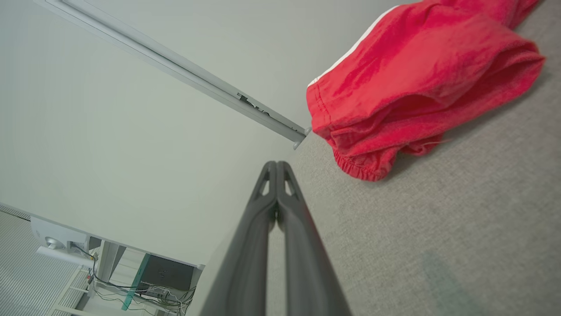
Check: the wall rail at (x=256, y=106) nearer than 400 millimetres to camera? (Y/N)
N
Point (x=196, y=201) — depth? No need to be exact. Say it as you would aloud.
nine hundred seventy-seven millimetres
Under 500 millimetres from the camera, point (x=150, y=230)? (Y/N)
N
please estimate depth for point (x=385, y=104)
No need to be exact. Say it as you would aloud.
one hundred fifty-six millimetres
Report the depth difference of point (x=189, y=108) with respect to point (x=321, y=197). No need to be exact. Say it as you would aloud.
four hundred thirty-seven millimetres
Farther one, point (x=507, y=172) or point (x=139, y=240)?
point (x=139, y=240)
